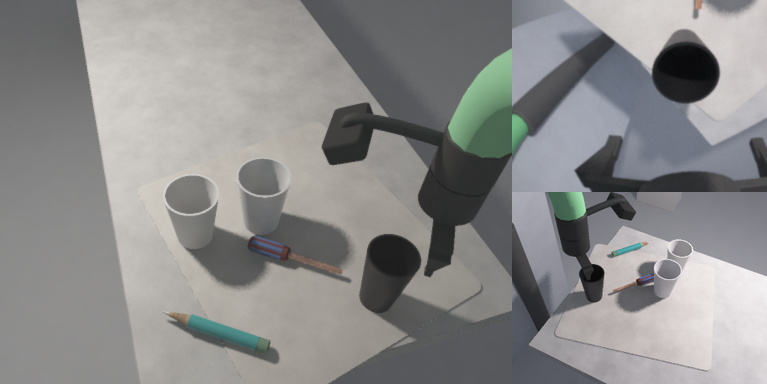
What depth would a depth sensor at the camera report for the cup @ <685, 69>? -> From where the picture was taken, the cup @ <685, 69> is about 243 mm away.
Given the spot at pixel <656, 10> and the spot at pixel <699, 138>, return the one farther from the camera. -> When the spot at pixel <656, 10> and the spot at pixel <699, 138> are compared by camera distance, the farther is the spot at pixel <699, 138>.
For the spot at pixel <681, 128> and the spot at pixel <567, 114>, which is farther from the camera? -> Of the spot at pixel <681, 128> and the spot at pixel <567, 114>, the one sitting further away is the spot at pixel <681, 128>.
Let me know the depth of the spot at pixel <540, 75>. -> The image puts the spot at pixel <540, 75> at a depth of 545 mm.
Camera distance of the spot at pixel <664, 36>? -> The camera is separated from the spot at pixel <664, 36> by 261 mm.
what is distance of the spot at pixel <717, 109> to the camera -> The distance between the lens and the spot at pixel <717, 109> is 308 mm.
